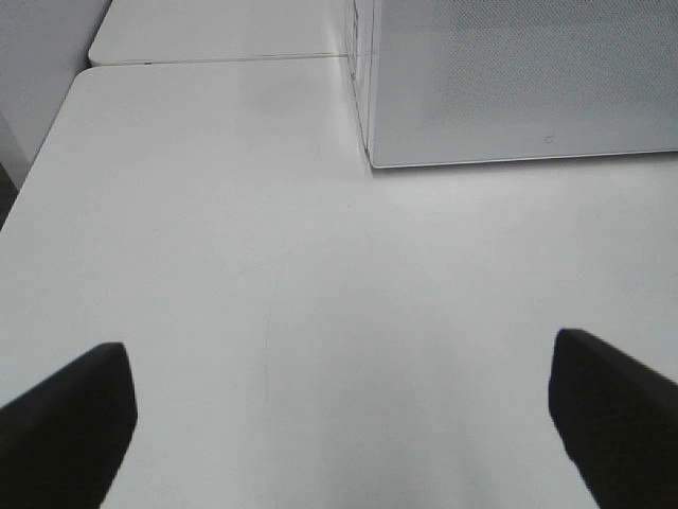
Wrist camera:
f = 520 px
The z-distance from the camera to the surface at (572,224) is 0.475 m.
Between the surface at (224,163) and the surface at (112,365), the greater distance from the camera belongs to the surface at (224,163).
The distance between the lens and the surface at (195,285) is 0.435 m.
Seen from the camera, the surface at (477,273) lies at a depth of 0.439 m.
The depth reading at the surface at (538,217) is 0.482 m.
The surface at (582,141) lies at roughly 0.512 m from the camera.
